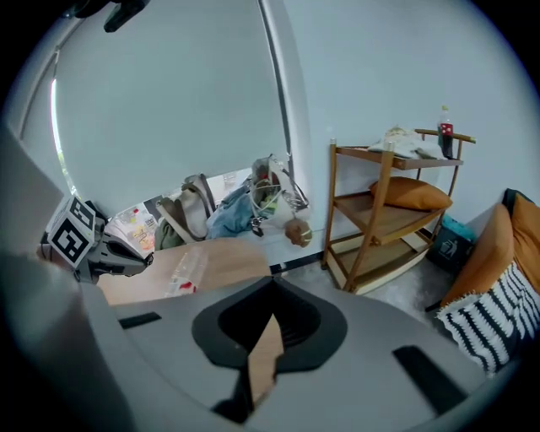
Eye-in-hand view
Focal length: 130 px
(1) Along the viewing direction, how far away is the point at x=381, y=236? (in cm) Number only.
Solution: 29.6
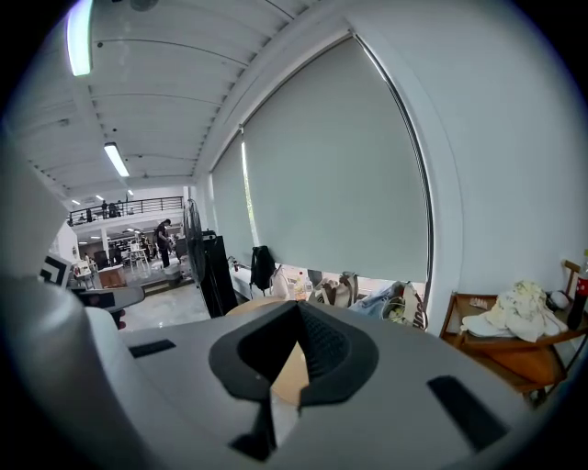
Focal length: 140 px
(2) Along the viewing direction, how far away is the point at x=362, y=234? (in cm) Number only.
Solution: 84.0
